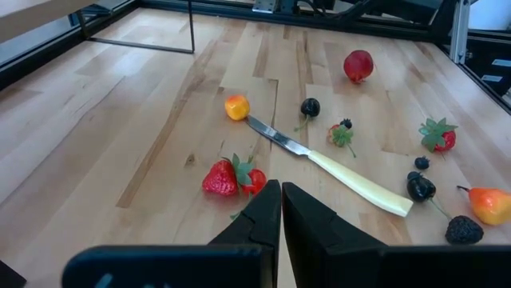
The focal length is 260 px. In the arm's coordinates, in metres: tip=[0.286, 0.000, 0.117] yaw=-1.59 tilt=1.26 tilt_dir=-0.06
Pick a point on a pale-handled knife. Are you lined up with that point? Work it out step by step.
Pale-handled knife: at (386, 199)
Where the gripper would land if it went straight down: below the picture
Error right in the picture ≈ 0.120 m
Error up in the picture ≈ 0.085 m
Picture right, in the arm's axes = (cos(yaw), sin(yaw)) = (cos(-1.59), sin(-1.59)) = (-0.019, -1.000)
Picture up, in the arm's axes = (-sin(yaw), cos(yaw)) = (1.000, -0.019)
Move = error right × picture right + error up × picture up = 0.120 × (-0.019, -1.000) + 0.085 × (1.000, -0.019) = (0.083, -0.122) m
Goal = tip + move = (0.286, 0.000) + (0.083, -0.122) = (0.369, -0.122) m
Length of the move = √(0.083² + (-0.122)²) = 0.148 m
Lined up (within 0.02 m)? 0.148 ≥ 0.02, so no
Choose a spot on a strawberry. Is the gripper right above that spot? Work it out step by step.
Strawberry: at (439, 140)
Where the gripper would land if it went straight down: below the picture
Error right in the picture ≈ 0.218 m
Error up in the picture ≈ 0.173 m
Picture right, in the arm's axes = (cos(yaw), sin(yaw)) = (cos(-1.59), sin(-1.59)) = (-0.019, -1.000)
Picture up, in the arm's axes = (-sin(yaw), cos(yaw)) = (1.000, -0.019)
Move = error right × picture right + error up × picture up = 0.218 × (-0.019, -1.000) + 0.173 × (1.000, -0.019) = (0.169, -0.221) m
Goal = tip + move = (0.286, 0.000) + (0.169, -0.221) = (0.455, -0.221) m
Length of the move = √(0.169² + (-0.221)²) = 0.278 m
Lined up (within 0.02 m)? 0.278 ≥ 0.02, so no
